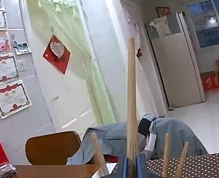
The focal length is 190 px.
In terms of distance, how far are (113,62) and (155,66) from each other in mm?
1339

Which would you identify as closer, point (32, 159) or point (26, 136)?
point (32, 159)

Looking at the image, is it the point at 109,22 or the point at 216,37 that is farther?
the point at 216,37

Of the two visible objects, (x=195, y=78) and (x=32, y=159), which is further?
(x=195, y=78)

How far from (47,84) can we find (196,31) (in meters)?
3.460

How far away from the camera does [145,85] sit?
2.805 m

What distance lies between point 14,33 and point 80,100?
107.3cm

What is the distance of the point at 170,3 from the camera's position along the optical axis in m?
3.942

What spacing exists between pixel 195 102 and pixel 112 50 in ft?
6.478

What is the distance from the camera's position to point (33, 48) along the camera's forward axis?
1.692 m

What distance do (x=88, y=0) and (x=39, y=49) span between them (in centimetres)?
113.9

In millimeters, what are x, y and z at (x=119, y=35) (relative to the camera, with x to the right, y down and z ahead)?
(116, -674, 2402)

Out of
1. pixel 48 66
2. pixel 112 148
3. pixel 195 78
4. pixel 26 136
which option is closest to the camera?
pixel 112 148

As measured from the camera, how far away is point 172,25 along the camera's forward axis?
11.111ft

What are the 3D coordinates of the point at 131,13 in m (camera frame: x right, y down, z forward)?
(0.333, -1.231, 3.037)

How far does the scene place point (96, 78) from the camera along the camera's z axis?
8.198ft

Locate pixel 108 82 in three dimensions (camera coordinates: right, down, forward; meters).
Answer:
(-0.013, -0.085, 2.571)

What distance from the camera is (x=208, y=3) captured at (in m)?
3.621

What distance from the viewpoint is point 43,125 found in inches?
61.49

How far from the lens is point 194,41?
13.012ft

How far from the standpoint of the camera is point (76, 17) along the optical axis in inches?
94.64

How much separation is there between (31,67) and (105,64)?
44.47 inches

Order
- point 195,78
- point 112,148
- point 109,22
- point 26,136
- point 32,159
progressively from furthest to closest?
point 195,78, point 109,22, point 26,136, point 32,159, point 112,148
